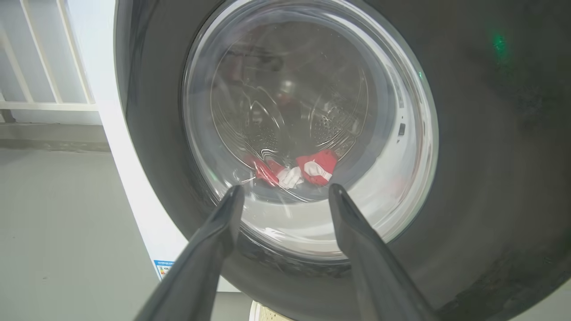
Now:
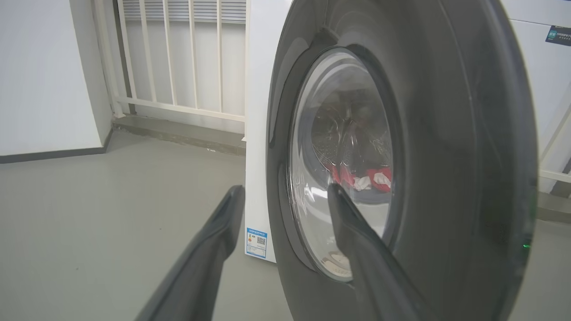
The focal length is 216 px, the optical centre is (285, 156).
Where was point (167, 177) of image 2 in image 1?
[59, 200]
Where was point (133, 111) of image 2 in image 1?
[9, 119]
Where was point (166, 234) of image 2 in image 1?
[52, 285]
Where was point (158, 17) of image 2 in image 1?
out of view
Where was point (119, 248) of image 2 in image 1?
out of view
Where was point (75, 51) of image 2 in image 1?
out of view
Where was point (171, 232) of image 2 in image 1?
[60, 280]
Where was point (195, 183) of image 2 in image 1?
[98, 201]
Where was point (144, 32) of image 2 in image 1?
out of view
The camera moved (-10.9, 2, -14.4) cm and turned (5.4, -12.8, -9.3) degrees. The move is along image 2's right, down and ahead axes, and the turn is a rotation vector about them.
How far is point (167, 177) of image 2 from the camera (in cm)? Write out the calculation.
Match in image 1: (59, 200)
Lens distortion: too large to triangulate
Depth ≈ 114.3 cm
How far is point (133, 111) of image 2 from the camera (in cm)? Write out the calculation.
Match in image 1: (9, 119)
Lens distortion: too large to triangulate
Depth ≈ 170.0 cm
